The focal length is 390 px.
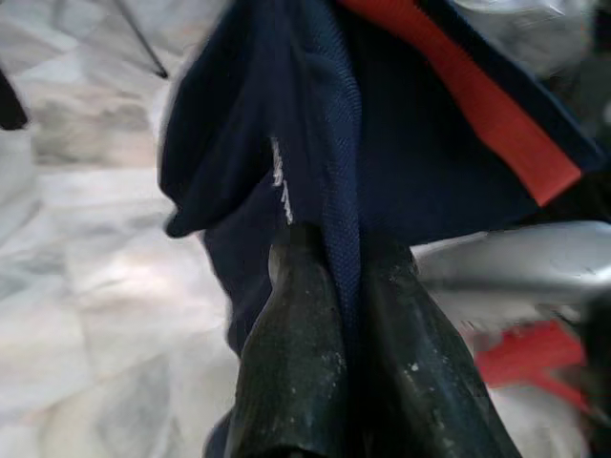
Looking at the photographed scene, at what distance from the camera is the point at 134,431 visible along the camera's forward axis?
29.62 inches

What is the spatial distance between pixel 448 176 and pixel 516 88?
1.14 inches

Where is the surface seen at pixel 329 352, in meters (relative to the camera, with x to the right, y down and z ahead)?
(0.003, 0.018, 0.058)

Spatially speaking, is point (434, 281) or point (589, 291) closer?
point (589, 291)

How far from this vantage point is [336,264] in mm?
72

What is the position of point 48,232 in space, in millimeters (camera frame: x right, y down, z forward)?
(-620, 6, 919)

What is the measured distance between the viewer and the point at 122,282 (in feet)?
2.924

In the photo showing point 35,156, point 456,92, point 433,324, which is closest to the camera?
point 433,324

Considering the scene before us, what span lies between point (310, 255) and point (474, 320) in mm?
394

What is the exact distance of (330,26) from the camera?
0.297ft

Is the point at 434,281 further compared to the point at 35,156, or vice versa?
the point at 35,156

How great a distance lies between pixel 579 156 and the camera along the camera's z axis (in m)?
0.093

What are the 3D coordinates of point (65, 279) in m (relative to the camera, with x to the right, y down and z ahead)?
(-0.551, 0.112, 0.874)

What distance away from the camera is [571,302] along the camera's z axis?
32.9 centimetres

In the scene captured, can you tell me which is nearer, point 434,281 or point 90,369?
point 434,281

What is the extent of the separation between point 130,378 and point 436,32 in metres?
0.887

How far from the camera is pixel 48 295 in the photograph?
0.853 m

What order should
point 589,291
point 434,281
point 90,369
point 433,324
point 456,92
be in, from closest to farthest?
1. point 433,324
2. point 456,92
3. point 589,291
4. point 434,281
5. point 90,369

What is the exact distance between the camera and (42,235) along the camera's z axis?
91.3cm

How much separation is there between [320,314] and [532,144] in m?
0.072

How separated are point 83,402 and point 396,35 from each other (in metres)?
0.903

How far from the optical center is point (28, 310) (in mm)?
832

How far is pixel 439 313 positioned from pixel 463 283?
362 mm
